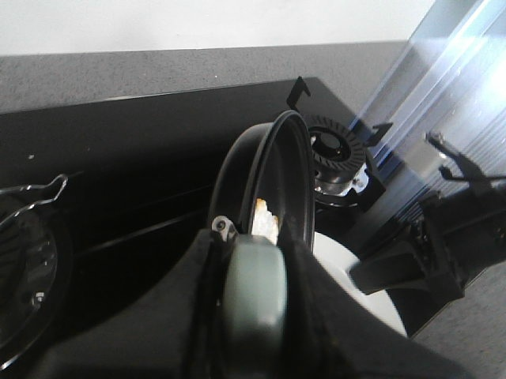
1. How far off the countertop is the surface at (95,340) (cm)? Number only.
27.2
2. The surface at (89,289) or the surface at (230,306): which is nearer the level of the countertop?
surface at (89,289)
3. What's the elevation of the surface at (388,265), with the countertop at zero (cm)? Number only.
9.7
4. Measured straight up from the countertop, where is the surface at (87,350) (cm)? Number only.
27.4
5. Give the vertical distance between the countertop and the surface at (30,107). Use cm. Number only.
0.0
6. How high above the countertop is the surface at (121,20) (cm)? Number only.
5.8
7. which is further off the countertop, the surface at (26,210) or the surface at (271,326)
surface at (271,326)
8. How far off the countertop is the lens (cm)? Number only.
34.0
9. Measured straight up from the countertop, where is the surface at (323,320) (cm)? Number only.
27.4
